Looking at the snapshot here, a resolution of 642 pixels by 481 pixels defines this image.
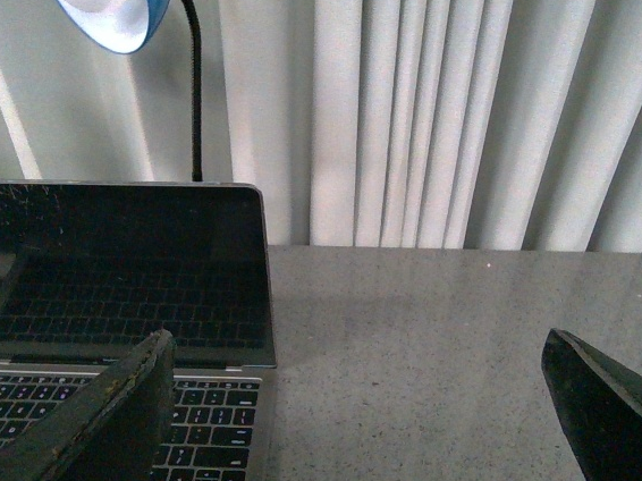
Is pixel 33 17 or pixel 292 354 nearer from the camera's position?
pixel 292 354

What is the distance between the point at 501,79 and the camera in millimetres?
534

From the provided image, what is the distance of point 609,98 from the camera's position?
524mm

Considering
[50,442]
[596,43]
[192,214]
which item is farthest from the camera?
[596,43]

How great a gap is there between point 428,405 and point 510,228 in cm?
32.4

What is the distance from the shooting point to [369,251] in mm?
624

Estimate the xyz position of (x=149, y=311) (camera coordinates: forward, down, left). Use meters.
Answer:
(0.381, 0.060, 0.146)

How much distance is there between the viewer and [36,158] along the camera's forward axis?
0.561 metres

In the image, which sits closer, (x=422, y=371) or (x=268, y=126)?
(x=422, y=371)

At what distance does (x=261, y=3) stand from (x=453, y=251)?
0.392 m

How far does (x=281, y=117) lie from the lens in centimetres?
54.7

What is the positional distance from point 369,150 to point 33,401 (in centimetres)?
43.3

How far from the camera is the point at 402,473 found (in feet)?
1.134

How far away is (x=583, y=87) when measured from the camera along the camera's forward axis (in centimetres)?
54.1

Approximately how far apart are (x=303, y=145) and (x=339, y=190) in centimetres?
7.4

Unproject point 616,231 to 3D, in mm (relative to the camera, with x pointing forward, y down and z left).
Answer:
(625, -12, -408)

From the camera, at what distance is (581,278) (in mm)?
576

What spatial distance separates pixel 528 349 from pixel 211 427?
0.319 metres

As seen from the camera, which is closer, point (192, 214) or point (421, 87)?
point (192, 214)

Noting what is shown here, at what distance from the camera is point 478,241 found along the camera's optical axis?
2.169 feet

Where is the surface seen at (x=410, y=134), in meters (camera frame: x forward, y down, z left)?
(0.541, -0.127, -0.106)

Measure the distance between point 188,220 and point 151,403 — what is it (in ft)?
0.786

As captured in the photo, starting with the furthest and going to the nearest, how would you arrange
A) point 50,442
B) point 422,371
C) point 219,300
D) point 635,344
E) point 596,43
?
point 596,43, point 635,344, point 422,371, point 219,300, point 50,442
